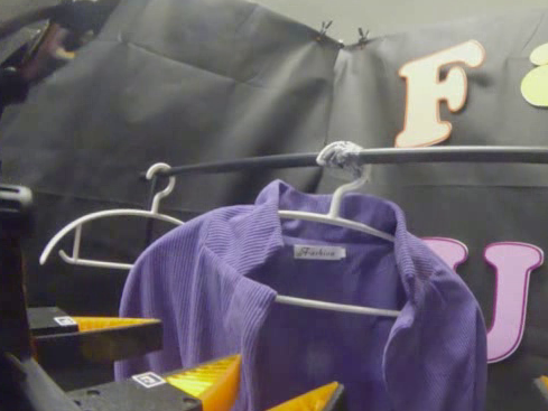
- Estimate the camera's range to the point at x=468, y=156.
- 306 millimetres.
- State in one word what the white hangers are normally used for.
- Hanging
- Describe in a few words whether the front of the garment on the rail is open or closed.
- Open at the front
- How much extra distance from the camera does the point at x=443, y=13 have compared with the point at x=325, y=299?
- 676 millimetres.
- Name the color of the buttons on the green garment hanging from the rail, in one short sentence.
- The garment hanging from the rail is purple, not green.
